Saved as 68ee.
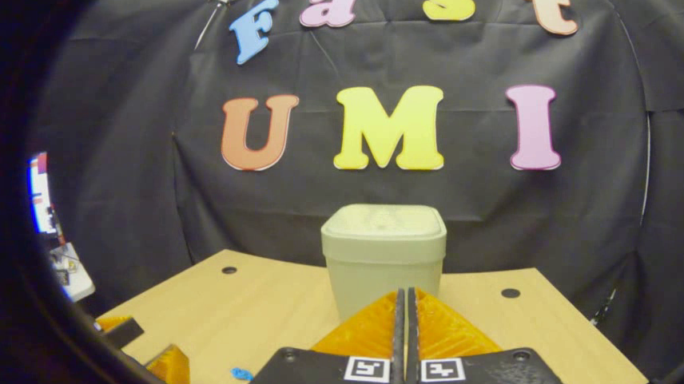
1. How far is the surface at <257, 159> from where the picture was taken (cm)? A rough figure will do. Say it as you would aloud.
Eighty-five centimetres
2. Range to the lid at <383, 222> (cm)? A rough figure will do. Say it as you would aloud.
Forty-two centimetres
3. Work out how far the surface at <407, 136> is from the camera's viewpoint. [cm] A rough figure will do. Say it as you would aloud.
Seventy-three centimetres
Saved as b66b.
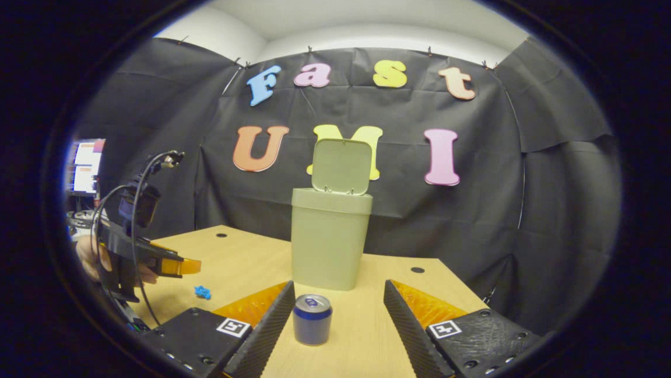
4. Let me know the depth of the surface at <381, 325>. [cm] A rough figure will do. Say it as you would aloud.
Twenty-eight centimetres
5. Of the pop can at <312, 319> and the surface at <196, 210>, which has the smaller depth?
The pop can at <312, 319>
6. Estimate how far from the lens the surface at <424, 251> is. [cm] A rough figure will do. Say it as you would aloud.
Seventy-three centimetres
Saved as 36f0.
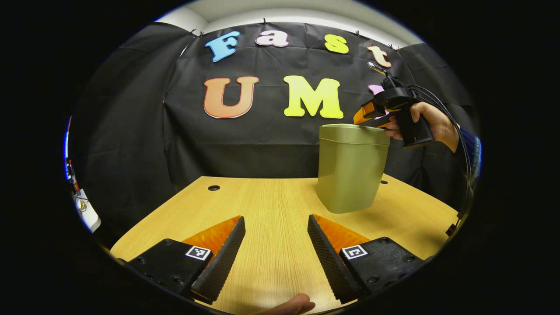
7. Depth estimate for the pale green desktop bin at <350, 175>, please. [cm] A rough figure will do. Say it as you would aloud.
Thirty-two centimetres
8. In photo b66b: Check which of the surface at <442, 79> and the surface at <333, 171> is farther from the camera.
The surface at <442, 79>
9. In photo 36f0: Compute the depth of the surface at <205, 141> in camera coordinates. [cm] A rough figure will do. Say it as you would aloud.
Sixty-two centimetres
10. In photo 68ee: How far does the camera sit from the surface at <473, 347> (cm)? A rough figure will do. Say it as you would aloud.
Seven centimetres
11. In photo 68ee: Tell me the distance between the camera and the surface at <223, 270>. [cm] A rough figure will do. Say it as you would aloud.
Seventy-seven centimetres
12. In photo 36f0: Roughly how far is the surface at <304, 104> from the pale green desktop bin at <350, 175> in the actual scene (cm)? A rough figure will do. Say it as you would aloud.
Fifty-one centimetres
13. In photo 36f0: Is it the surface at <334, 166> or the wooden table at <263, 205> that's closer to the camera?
The surface at <334, 166>
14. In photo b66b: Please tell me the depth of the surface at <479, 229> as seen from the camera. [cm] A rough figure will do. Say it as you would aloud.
Sixty-four centimetres
